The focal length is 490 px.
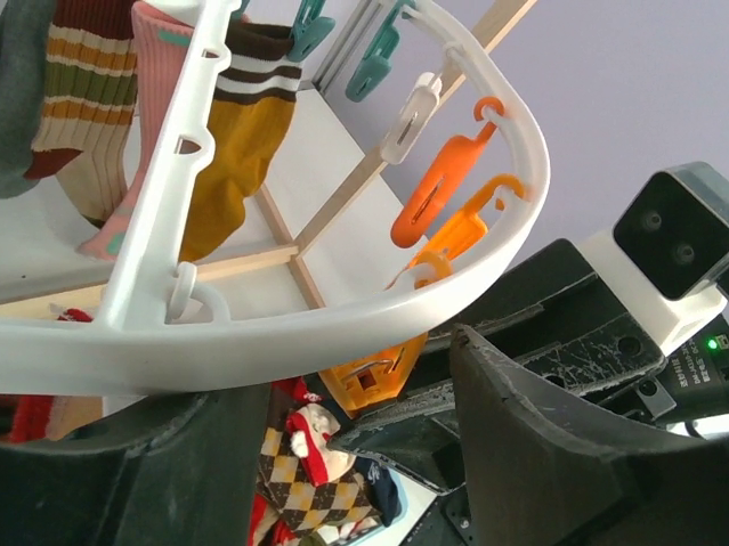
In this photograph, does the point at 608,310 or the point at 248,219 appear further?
the point at 248,219

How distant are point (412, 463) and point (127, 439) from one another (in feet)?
0.488

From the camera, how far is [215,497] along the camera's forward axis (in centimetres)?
8.8

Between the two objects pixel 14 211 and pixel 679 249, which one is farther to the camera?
pixel 14 211

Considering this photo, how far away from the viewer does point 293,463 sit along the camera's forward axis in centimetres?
45.3

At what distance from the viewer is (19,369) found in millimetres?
95

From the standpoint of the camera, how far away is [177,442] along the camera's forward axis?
7.1 centimetres

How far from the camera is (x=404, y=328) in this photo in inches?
4.60

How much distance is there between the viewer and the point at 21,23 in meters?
0.339

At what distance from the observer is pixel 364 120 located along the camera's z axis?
1020mm

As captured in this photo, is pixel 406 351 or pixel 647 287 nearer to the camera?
pixel 406 351

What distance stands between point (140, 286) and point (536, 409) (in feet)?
0.283

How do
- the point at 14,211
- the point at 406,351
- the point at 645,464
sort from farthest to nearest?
the point at 14,211, the point at 406,351, the point at 645,464

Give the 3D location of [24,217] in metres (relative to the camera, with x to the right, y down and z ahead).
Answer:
(-0.400, -0.066, 0.573)

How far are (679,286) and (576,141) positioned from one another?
0.651 m

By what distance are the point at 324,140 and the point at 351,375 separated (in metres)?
0.827

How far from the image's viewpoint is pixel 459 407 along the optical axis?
0.416 feet

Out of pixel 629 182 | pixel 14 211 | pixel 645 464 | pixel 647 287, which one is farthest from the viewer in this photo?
pixel 629 182

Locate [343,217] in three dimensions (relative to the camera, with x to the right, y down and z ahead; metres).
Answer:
(-0.036, -0.098, 0.867)

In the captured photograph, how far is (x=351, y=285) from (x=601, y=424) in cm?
72.8

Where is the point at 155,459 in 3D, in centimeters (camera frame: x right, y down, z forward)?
(-2.7, 2.5, 6.4)

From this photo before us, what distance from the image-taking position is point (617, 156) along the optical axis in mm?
744

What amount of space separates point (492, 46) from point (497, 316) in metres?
0.343
